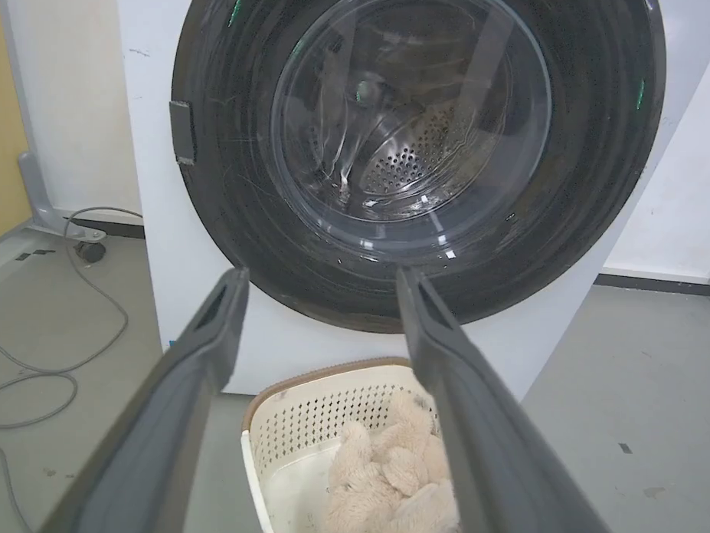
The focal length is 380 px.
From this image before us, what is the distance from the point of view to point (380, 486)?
43.2 cm

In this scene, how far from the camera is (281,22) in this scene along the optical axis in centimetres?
33.7

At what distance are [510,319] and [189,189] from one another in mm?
468

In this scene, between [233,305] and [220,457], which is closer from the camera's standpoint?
[233,305]

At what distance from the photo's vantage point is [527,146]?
0.446 m

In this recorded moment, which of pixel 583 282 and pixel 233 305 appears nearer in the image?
pixel 233 305

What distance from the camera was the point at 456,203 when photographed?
1.650ft

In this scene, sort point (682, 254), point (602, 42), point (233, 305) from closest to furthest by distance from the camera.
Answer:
point (233, 305)
point (602, 42)
point (682, 254)

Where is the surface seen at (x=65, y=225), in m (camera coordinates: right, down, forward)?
(-0.764, -0.106, 0.927)

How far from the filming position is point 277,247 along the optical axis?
45.0 centimetres

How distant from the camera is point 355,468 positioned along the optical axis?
455 millimetres

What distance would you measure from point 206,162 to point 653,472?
873 millimetres

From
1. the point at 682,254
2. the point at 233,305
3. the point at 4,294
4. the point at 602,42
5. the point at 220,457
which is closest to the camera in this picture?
the point at 233,305

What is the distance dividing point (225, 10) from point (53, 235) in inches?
38.90

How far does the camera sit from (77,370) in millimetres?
646

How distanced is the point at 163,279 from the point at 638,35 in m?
0.582

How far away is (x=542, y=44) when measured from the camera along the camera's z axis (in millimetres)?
374

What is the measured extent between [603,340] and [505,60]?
835 millimetres

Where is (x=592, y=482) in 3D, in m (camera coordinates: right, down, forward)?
(0.390, 0.356, 0.633)

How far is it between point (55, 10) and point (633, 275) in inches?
65.55

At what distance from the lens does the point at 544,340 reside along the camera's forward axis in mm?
591

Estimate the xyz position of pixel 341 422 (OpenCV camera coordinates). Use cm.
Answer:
(-2.3, 24.9, 60.3)
